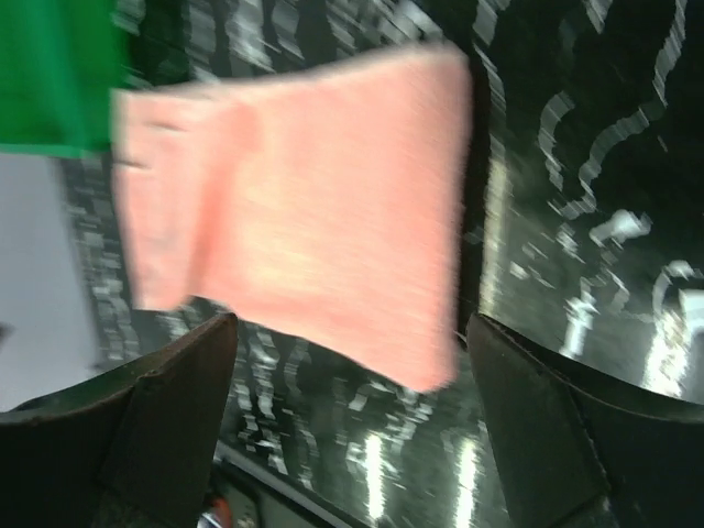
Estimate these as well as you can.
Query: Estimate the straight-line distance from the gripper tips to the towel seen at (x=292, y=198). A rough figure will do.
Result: 0.18 meters.
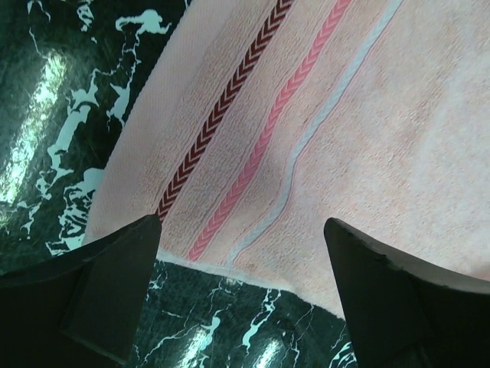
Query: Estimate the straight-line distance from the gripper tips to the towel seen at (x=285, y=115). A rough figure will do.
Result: 0.07 meters.
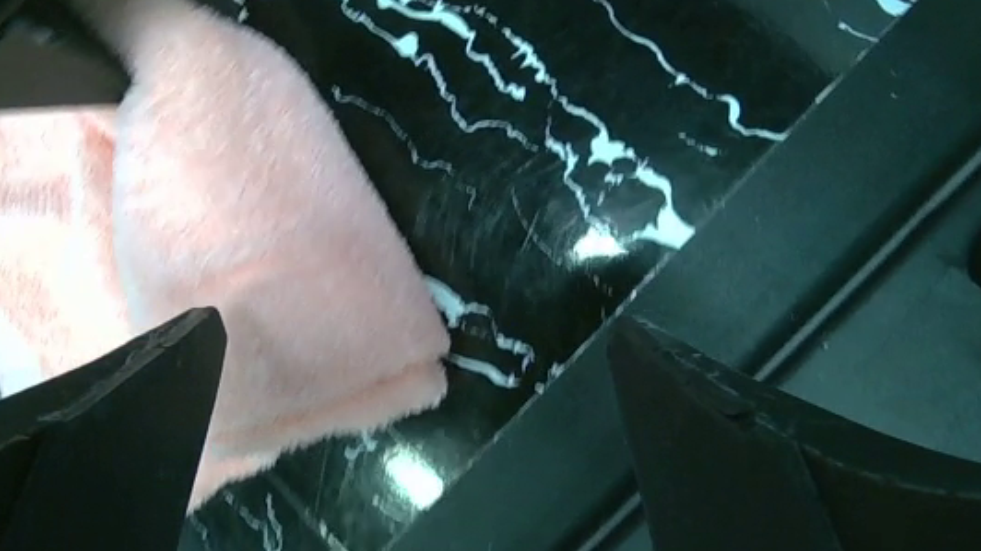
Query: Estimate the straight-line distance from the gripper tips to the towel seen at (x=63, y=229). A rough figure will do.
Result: 0.13 meters.
